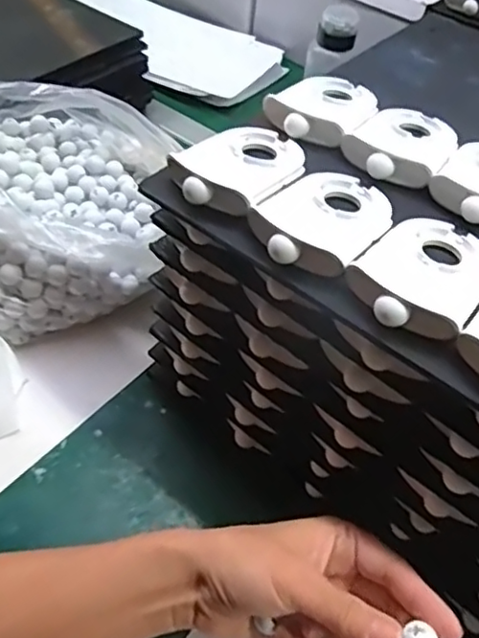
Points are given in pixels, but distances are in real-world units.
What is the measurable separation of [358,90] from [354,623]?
33.2cm

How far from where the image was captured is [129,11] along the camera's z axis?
0.899 meters

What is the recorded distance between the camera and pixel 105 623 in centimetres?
33.4

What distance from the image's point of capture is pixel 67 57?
64.2cm

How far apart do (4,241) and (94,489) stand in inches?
7.41

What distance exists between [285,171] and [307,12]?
2.012 feet

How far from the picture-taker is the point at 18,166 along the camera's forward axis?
518 mm

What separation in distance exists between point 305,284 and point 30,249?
0.241 metres

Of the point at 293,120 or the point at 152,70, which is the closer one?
the point at 293,120

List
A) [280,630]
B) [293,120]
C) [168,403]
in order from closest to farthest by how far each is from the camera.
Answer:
1. [280,630]
2. [293,120]
3. [168,403]

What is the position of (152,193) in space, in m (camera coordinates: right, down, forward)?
(-0.049, -0.070, 0.345)

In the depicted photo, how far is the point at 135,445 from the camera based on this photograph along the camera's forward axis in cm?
45.5

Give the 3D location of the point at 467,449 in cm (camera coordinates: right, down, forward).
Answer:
(11.2, 6.4, 30.6)

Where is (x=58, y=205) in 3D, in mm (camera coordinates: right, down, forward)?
(-147, -92, 500)

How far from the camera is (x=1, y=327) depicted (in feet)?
1.554

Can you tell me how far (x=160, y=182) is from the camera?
353 millimetres

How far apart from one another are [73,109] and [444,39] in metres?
0.333

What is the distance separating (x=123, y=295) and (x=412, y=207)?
244 mm

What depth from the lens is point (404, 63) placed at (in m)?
0.474

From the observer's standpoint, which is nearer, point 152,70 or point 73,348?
point 73,348

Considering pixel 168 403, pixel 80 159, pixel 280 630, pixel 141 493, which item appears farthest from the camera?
pixel 80 159

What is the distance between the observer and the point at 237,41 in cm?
84.1
